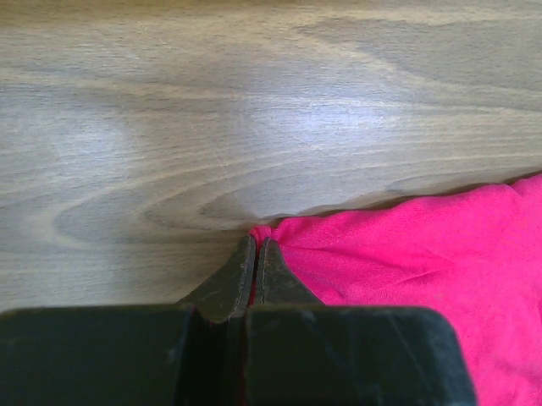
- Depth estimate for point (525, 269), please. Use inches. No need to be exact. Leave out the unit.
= 8
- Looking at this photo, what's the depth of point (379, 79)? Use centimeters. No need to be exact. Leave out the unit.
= 16
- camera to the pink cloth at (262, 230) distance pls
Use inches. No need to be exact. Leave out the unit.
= 6
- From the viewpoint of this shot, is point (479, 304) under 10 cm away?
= no
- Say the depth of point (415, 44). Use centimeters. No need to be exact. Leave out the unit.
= 16
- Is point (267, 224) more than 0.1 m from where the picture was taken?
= yes
